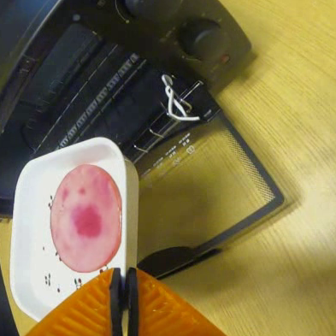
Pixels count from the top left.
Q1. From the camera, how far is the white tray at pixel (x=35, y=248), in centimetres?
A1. ~20.9 cm

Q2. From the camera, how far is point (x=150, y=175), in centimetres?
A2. ~30.5 cm

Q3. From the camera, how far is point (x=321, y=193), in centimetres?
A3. ~18.0 cm

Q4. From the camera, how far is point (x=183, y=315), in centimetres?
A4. ~9.7 cm

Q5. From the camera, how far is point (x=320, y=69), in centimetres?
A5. ~19.5 cm

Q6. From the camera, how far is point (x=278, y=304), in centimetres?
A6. ~17.6 cm

